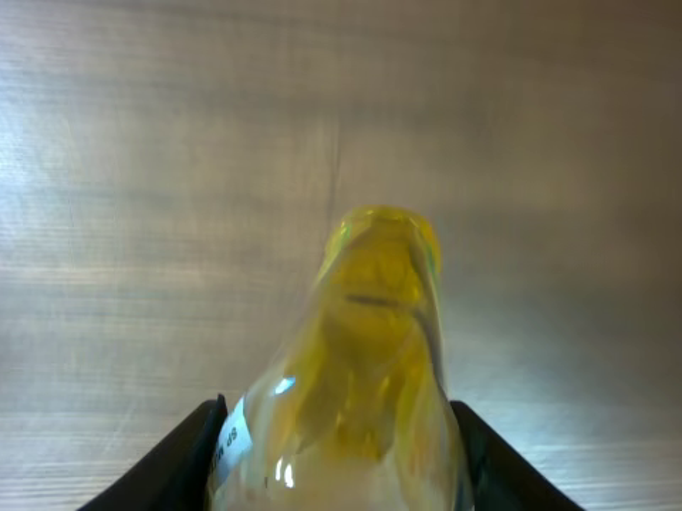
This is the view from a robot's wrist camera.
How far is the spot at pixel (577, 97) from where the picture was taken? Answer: about 11.5 in
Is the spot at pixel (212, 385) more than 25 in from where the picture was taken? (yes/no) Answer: no
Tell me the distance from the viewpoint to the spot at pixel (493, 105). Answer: about 11.2 in
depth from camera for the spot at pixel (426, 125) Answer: about 11.1 in
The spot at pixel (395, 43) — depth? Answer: about 10.7 in
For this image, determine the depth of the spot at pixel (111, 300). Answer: about 10.8 in
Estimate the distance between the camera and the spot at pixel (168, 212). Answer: about 10.7 in
